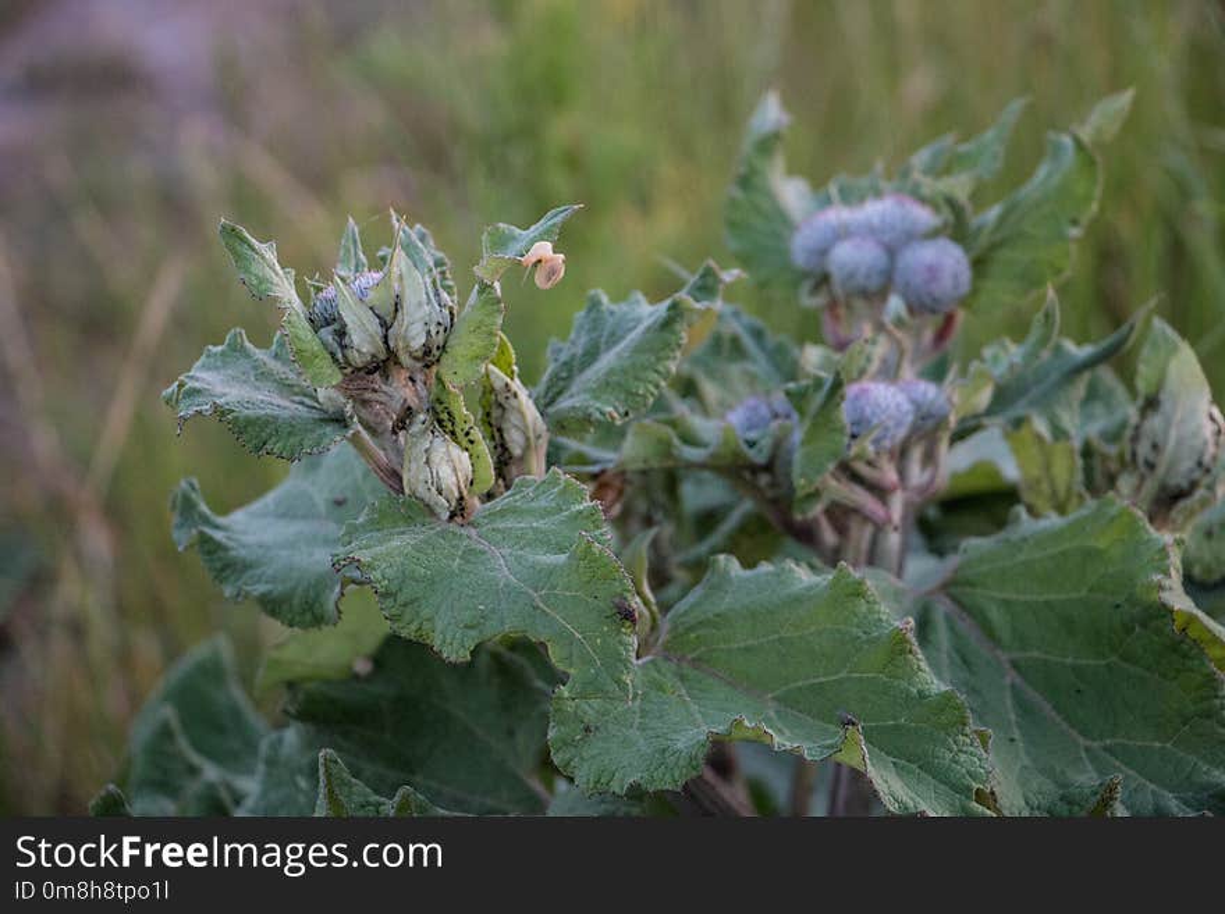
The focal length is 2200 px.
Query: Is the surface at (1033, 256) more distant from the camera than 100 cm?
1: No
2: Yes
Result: 1
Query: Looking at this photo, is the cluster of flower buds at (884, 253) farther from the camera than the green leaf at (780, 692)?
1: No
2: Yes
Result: 2
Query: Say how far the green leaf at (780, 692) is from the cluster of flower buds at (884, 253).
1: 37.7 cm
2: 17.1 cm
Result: 2
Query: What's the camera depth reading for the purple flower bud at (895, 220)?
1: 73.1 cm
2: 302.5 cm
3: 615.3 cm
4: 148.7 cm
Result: 1
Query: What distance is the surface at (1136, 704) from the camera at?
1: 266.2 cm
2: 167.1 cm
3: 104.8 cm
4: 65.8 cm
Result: 4
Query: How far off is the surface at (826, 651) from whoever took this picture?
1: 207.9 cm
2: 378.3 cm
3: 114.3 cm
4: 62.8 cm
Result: 4
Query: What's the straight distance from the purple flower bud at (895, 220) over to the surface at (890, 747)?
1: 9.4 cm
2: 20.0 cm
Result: 2
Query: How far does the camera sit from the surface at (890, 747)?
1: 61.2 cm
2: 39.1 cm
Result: 1
